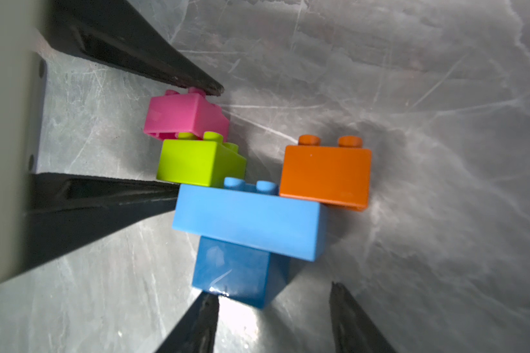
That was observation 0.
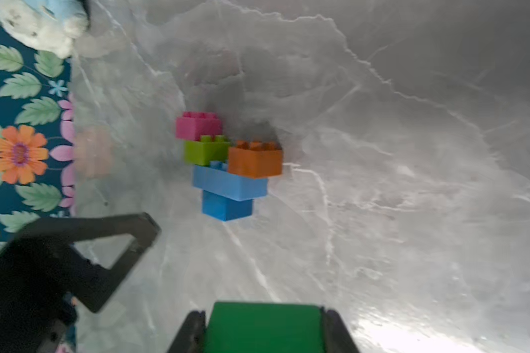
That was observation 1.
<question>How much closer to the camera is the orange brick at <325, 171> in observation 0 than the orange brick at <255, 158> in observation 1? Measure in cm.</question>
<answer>17.1</answer>
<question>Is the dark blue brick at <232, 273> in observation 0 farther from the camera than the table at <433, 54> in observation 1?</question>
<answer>No</answer>
